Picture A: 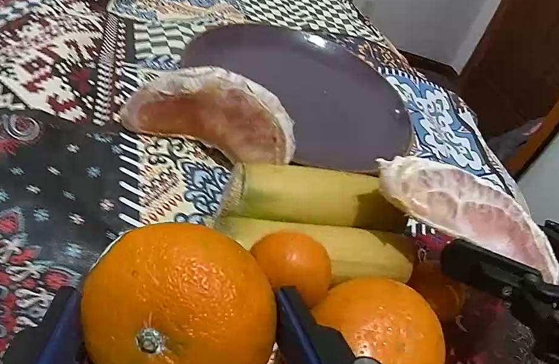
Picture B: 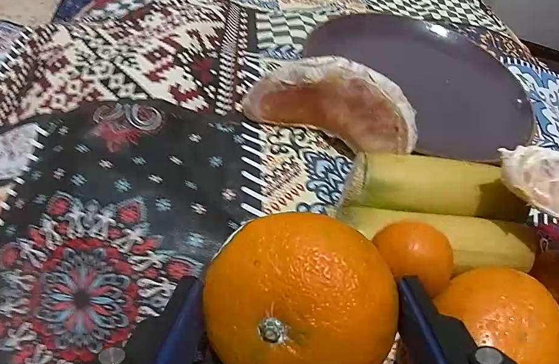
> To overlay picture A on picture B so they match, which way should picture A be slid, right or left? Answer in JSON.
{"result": "right"}
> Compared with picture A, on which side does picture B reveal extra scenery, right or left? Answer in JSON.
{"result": "left"}
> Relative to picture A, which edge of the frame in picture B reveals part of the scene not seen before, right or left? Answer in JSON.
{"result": "left"}
